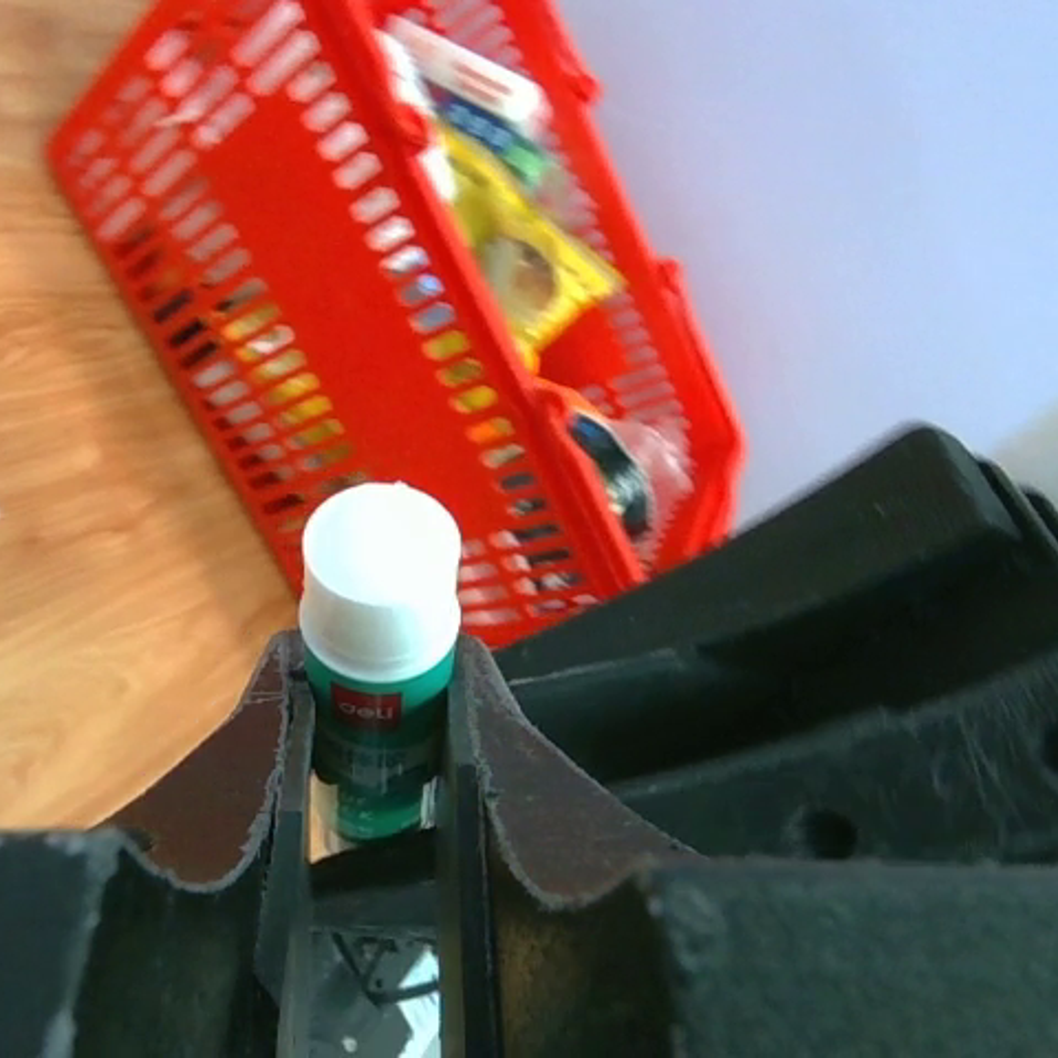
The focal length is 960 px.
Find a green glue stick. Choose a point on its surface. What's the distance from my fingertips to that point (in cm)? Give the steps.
Where the fingertips would meet: at (382, 650), depth ≈ 14.9 cm
Green glue stick: at (378, 611), depth ≈ 10.2 cm
Forward = object depth - fingertip depth = 10.2 - 14.9 = -4.7 cm
Right of the fingertips ≈ 0.0 cm
Down from the fingertips ≈ -1.0 cm
Straight-line distance = √(forward² + right² + down²) = √((-4.7)² + 0.0² + (-1.0)²) = 4.8 cm
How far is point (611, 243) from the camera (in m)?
0.710
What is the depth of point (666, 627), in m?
0.154
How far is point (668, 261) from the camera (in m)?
0.707
